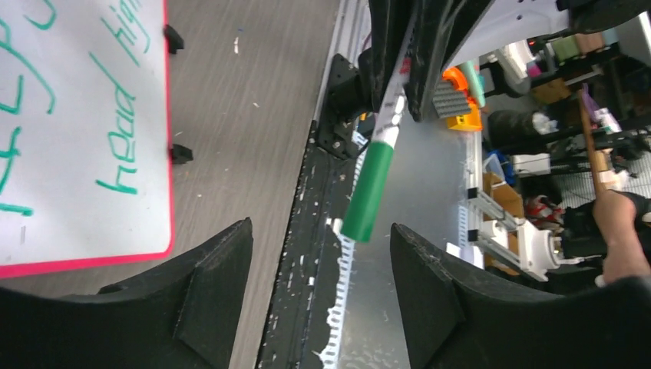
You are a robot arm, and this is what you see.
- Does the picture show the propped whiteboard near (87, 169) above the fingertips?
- yes
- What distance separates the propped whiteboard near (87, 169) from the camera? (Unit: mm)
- 219 mm
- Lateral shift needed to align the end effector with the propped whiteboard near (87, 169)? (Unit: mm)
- 156 mm to the left
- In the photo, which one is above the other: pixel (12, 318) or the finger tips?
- the finger tips
